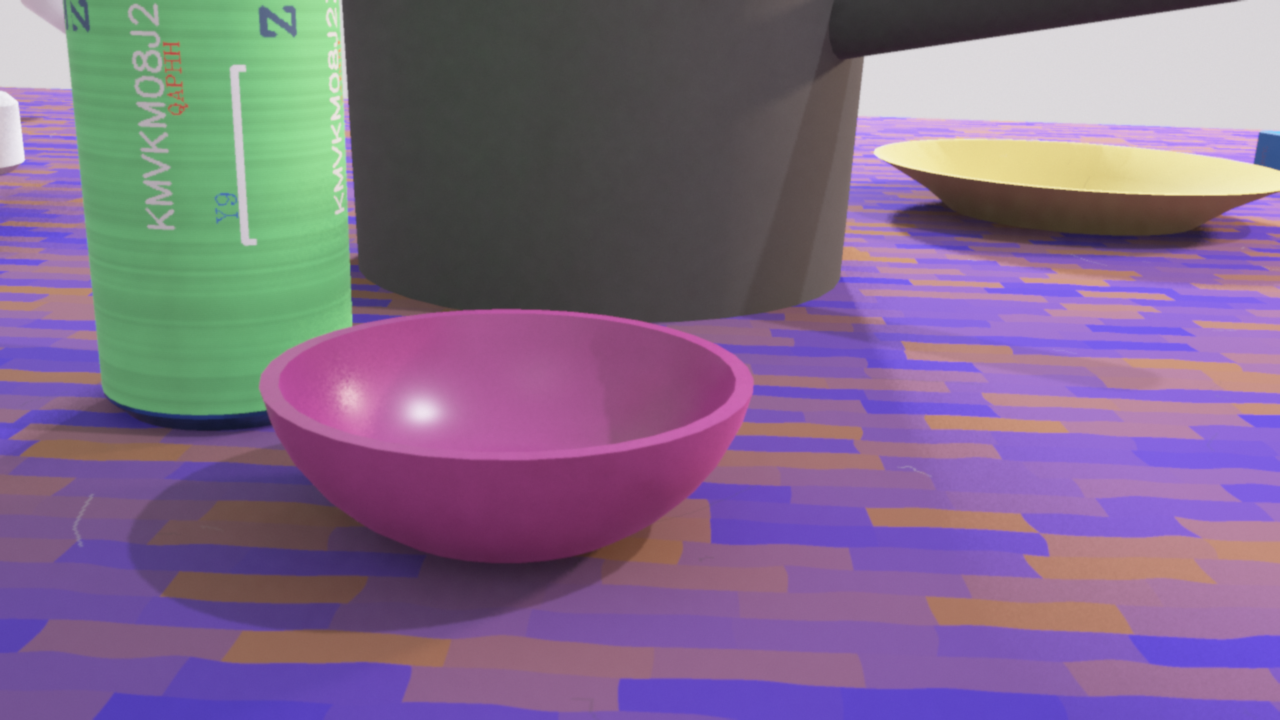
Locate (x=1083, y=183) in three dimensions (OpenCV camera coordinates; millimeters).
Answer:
(219, -87, 597)

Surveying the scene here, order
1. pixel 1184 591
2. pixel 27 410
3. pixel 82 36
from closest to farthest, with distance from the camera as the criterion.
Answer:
pixel 1184 591 → pixel 82 36 → pixel 27 410

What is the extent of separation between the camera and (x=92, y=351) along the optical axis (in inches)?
11.83

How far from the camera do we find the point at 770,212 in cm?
34.9

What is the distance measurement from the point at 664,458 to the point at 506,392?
2.78 inches

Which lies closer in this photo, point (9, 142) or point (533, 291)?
point (533, 291)

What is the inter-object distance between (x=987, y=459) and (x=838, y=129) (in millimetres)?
148

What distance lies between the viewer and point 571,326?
242 mm

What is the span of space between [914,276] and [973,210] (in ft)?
0.41

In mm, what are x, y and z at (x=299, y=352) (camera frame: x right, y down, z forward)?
(-60, -1, 212)

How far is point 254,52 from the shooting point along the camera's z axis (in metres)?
0.23

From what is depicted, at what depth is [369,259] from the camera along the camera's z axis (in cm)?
37.8

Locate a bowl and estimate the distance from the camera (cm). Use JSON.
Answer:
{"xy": [506, 408], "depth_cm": 23.9}

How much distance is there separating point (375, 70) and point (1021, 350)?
0.653 ft

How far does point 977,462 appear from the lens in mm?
247

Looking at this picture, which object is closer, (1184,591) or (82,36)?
(1184,591)

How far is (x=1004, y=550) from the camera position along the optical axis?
0.681 feet

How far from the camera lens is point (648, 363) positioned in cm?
23.5
